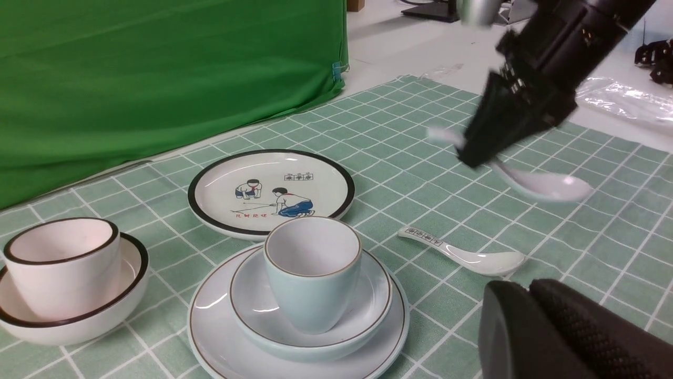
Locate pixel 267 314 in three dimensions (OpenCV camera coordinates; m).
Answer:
(-0.058, 0.097, 0.387)

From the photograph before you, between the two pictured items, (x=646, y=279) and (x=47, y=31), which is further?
(x=47, y=31)

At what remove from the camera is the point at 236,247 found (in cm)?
49.3

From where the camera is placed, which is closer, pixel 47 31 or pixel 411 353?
pixel 411 353

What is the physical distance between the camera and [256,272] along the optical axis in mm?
400

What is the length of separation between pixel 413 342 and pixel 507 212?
0.795 feet

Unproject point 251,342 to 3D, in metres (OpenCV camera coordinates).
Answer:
(-0.062, 0.105, 0.341)

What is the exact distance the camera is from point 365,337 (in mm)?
341

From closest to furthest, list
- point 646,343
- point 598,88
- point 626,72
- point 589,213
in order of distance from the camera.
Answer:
point 646,343, point 589,213, point 598,88, point 626,72

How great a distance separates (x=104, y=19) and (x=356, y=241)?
41.7 cm

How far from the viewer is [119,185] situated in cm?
58.7

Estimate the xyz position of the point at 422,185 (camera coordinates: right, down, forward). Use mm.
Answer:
(110, -13, 615)

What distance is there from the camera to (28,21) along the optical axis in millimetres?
501

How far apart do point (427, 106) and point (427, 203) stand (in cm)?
31.8

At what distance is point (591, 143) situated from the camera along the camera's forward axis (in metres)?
0.738

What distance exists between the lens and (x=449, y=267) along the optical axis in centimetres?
47.9

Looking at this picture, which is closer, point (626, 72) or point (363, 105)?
point (363, 105)

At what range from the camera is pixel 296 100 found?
808mm

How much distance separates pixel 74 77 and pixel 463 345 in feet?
1.677

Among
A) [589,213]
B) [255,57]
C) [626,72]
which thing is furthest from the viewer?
[626,72]

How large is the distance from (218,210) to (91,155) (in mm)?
192

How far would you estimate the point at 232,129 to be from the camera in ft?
2.405

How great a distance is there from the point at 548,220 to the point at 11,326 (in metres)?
0.528
